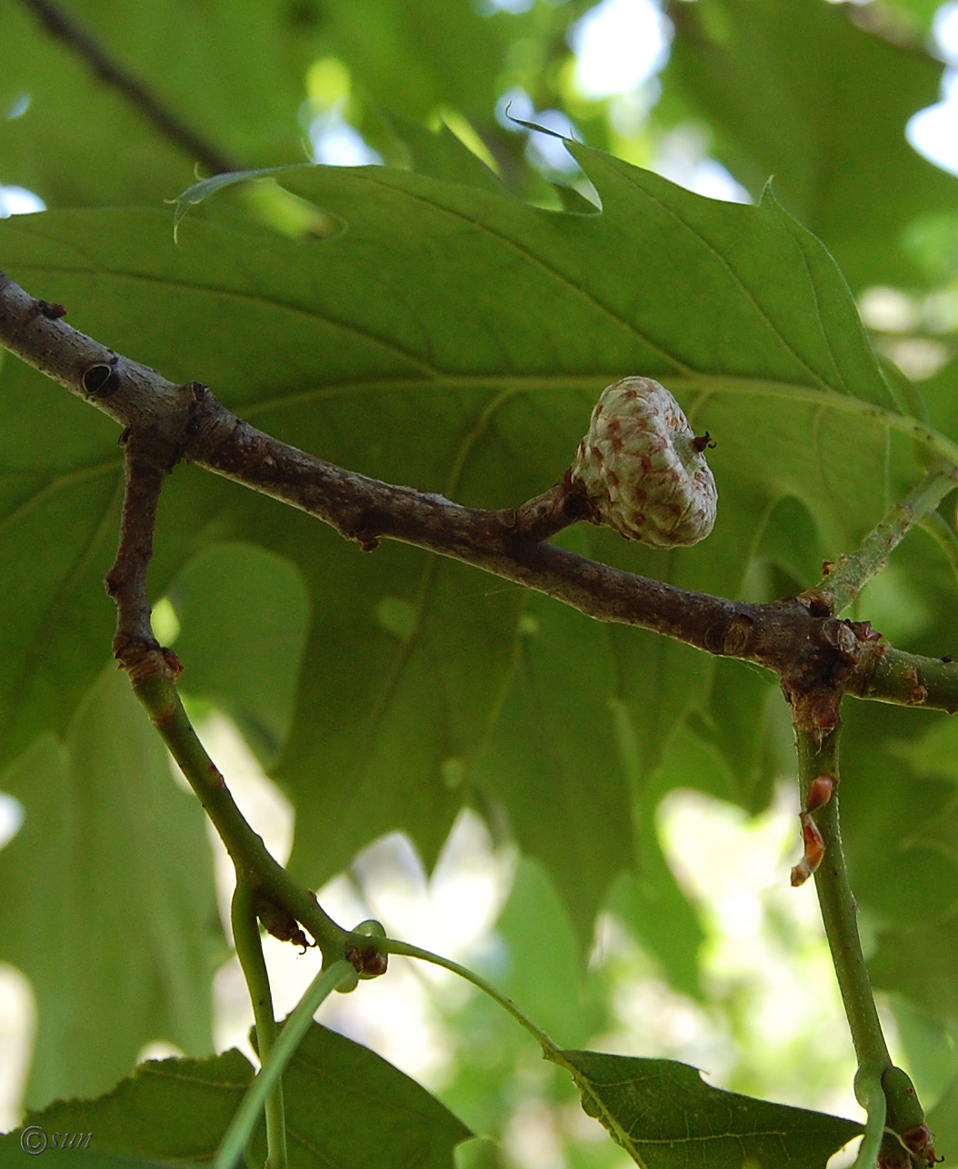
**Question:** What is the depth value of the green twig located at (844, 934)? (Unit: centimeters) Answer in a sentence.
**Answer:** From the viewpoint of this photo, the green twig located at (844, 934) is 12.6 centimeters away.

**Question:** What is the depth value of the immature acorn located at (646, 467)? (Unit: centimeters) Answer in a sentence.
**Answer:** From the viewpoint of this photo, the immature acorn located at (646, 467) is 12.3 centimeters away.

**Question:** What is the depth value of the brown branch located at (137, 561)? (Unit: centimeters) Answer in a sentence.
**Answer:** From the viewpoint of this photo, the brown branch located at (137, 561) is 12.9 centimeters away.

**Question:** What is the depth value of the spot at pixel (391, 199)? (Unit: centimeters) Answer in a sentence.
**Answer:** From the viewpoint of this photo, the spot at pixel (391, 199) is 14.2 centimeters away.

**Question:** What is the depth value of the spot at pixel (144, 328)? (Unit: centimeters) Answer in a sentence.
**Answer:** From the viewpoint of this photo, the spot at pixel (144, 328) is 15.2 centimeters away.

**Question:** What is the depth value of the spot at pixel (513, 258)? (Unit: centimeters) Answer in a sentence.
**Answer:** From the viewpoint of this photo, the spot at pixel (513, 258) is 14.9 centimeters away.

